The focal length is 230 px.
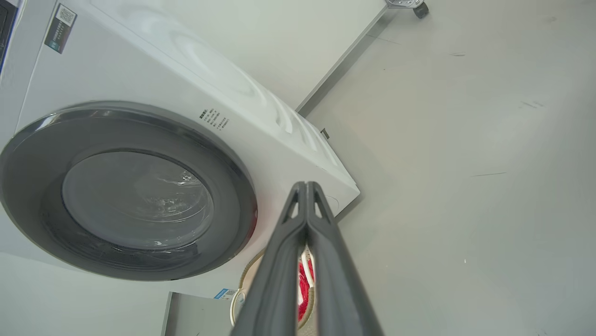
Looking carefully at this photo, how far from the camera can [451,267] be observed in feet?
1.341

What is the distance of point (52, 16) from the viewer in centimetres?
25.9

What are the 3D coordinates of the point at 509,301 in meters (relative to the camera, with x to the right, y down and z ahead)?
(0.316, 0.200, 0.325)

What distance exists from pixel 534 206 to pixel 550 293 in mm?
134

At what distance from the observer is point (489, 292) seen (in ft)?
1.148

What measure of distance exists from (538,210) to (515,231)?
0.159 ft

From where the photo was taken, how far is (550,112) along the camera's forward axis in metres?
0.410

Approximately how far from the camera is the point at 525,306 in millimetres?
308

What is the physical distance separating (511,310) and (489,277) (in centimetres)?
5.1

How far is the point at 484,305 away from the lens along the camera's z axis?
0.346 metres

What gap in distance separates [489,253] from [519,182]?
0.140 m

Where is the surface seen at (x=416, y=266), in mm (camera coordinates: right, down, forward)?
(238, 198, 455)

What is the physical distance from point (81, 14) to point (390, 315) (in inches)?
26.68

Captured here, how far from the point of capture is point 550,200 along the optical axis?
1.149ft

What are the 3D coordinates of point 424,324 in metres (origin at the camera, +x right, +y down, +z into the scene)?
(0.224, 0.275, 0.394)

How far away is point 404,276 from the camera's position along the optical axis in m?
0.461

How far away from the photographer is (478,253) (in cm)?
39.0

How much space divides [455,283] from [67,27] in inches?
26.97
